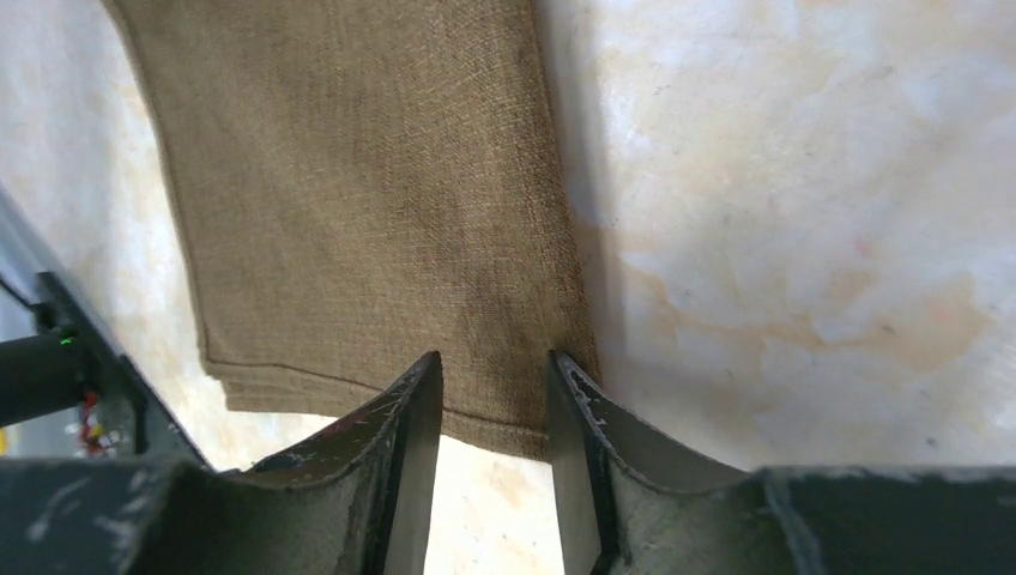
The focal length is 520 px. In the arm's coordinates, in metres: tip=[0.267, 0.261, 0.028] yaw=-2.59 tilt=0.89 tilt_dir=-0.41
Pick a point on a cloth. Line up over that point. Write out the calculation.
Cloth: pixel (350, 113)
Going straight down, the gripper lands at: (515, 353)
Offset right in the picture ≈ -0.069 m
Offset up in the picture ≈ 0.075 m
Picture right, in the arm's axes = (cos(yaw), sin(yaw)) = (cos(-2.59), sin(-2.59)) = (-0.852, -0.524)
Picture up, in the arm's axes = (-sin(yaw), cos(yaw)) = (0.524, -0.852)
Move = offset right × picture right + offset up × picture up = -0.069 × (-0.852, -0.524) + 0.075 × (0.524, -0.852) = (0.098, -0.028) m
Goal = tip + move = (0.267, 0.261) + (0.098, -0.028) = (0.365, 0.233) m
Distance to move = √(0.098² + (-0.028)²) = 0.102 m
Lined up before the move (within 0.02 m)? 0.102 ≥ 0.02, so no
